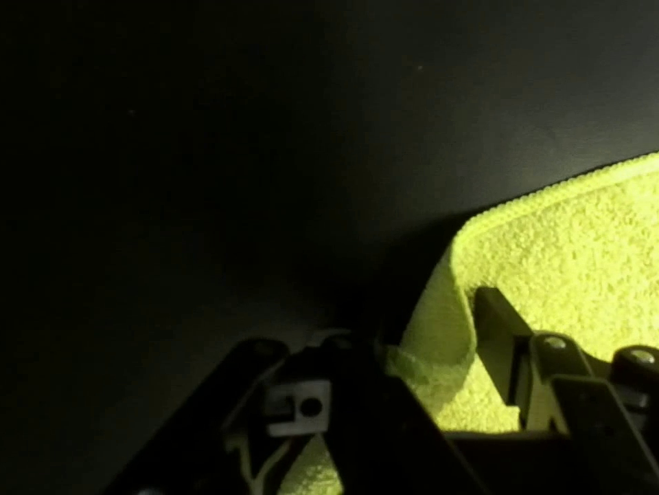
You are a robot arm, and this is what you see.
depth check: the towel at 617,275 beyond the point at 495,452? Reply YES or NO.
YES
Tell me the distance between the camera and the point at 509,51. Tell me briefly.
The point at 509,51 is at a depth of 16.0 cm.
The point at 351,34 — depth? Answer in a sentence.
The camera is separated from the point at 351,34 by 15.4 cm.
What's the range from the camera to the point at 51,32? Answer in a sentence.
The distance between the lens and the point at 51,32 is 14.5 cm.
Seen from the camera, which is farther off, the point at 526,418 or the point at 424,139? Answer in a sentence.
In terms of distance to the camera, between the point at 526,418 and the point at 424,139 the larger belongs to the point at 424,139.
